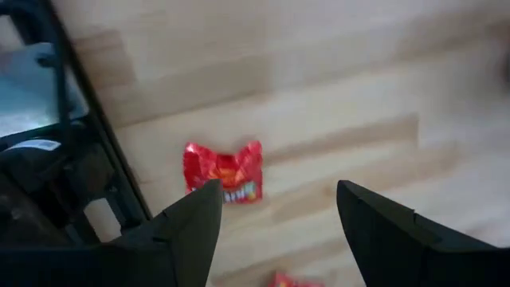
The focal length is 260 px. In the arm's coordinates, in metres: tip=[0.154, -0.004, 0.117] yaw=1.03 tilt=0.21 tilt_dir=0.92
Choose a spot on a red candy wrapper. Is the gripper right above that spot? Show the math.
Red candy wrapper: at (236, 167)
Going straight down, the gripper lands at: (239, 115)
Error right in the image ≈ -0.006 m
Error up in the image ≈ -0.041 m
Image right, in the arm's axes = (cos(yaw), sin(yaw)) = (cos(1.03), sin(1.03)) = (0.515, 0.857)
Image up, in the arm's axes = (-sin(yaw), cos(yaw)) = (-0.857, 0.515)
Move = error right × image right + error up × image up = -0.006 × (0.515, 0.857) + (-0.041) × (-0.857, 0.515) = (0.032, -0.026) m
New position = tip + move = (0.154, -0.004) + (0.032, -0.026) = (0.186, -0.030) m
Distance to move = √(0.032² + (-0.026)²) = 0.041 m
Lined up (within 0.02 m)? 0.041 ≥ 0.02, so no
